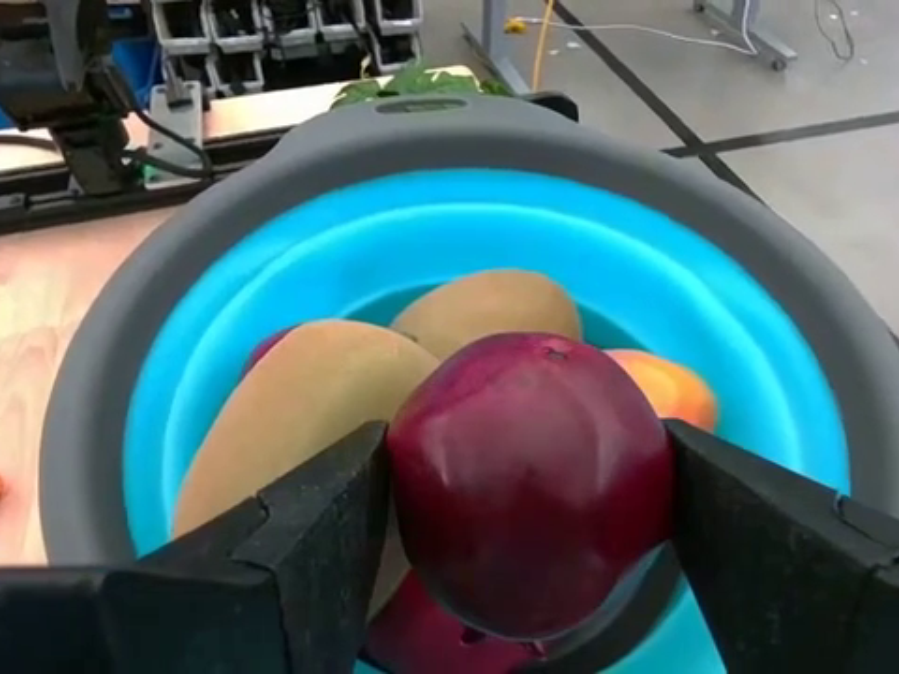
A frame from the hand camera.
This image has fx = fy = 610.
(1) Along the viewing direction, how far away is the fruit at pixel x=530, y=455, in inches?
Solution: 3.3 in, roughly.
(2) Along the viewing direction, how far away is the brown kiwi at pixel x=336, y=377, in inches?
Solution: 4.6 in, roughly.
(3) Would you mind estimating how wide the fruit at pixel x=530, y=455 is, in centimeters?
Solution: Somewhere near 4.5 cm.
